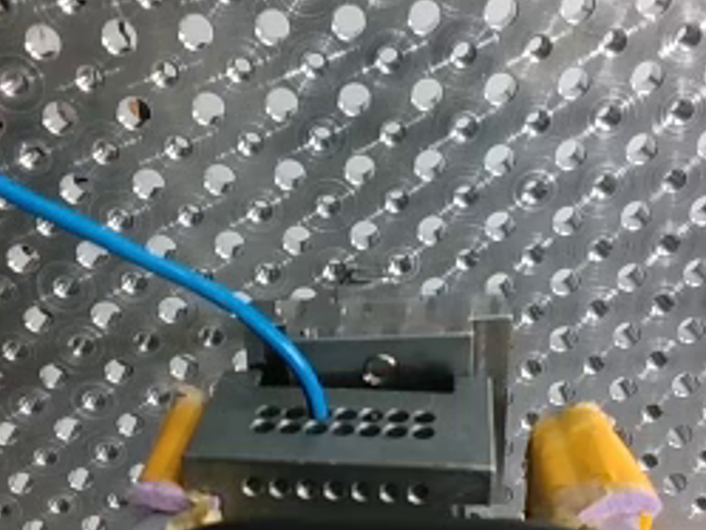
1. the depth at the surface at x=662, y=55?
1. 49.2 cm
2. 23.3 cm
2
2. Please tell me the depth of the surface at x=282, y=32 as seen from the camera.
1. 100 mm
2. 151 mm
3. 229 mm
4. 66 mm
3
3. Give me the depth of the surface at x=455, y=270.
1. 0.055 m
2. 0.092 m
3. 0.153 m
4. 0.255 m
4
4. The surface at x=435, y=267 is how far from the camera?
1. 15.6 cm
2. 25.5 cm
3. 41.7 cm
2
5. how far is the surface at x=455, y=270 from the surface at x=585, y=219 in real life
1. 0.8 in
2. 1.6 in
2
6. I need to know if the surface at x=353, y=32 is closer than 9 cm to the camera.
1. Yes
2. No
2
